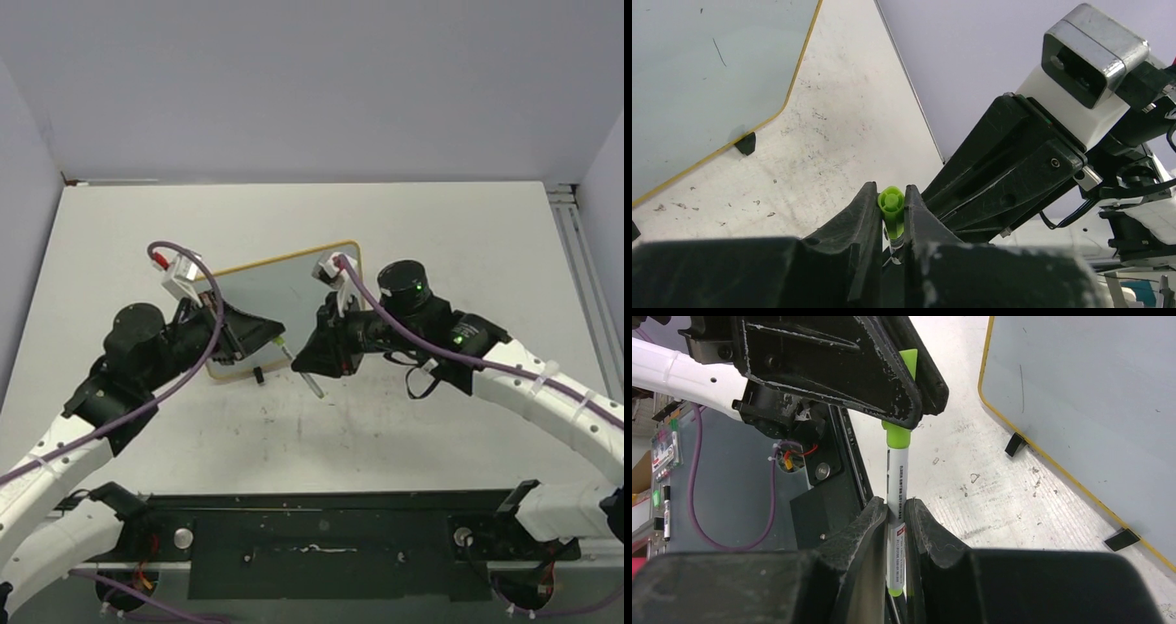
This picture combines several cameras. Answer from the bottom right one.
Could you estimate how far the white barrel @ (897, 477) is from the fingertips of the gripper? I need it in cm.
2.2 centimeters
